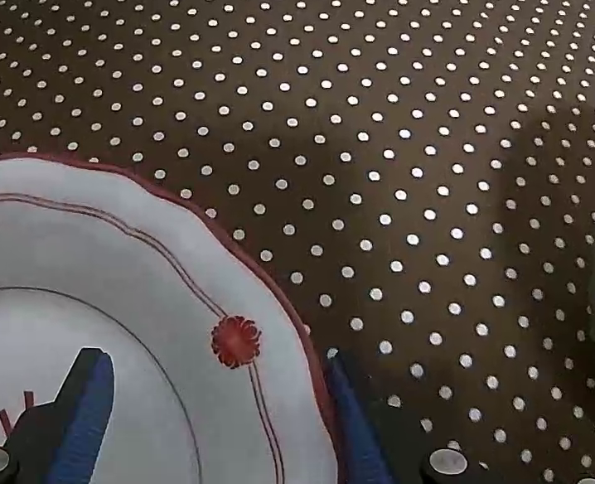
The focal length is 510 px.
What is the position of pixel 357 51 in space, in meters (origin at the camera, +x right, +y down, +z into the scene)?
(0.026, -0.078, 0.200)

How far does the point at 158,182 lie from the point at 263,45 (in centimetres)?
7.5

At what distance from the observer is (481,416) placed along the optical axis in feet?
0.47

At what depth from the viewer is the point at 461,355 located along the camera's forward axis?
151 mm

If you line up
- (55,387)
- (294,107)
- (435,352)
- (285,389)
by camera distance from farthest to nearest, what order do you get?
(294,107)
(435,352)
(55,387)
(285,389)

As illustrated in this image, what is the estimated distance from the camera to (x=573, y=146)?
0.19 m

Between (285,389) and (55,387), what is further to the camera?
(55,387)

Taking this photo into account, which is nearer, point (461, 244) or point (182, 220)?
point (182, 220)

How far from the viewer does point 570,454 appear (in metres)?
0.14

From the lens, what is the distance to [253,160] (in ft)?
0.57

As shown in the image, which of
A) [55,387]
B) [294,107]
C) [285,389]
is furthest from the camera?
[294,107]

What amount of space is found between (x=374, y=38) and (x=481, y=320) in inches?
4.85

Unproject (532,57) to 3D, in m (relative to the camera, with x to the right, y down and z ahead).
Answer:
(0.112, -0.083, 0.210)

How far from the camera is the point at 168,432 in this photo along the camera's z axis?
0.12m

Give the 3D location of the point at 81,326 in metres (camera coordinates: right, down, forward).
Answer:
(-0.061, 0.025, 0.135)

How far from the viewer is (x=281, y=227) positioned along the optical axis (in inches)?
6.46

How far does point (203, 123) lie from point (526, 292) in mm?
128

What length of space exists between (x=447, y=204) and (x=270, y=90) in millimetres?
77

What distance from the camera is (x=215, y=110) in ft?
0.60

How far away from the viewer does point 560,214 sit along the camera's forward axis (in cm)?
17.6

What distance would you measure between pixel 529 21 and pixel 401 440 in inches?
8.77

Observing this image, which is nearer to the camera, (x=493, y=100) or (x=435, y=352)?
(x=435, y=352)
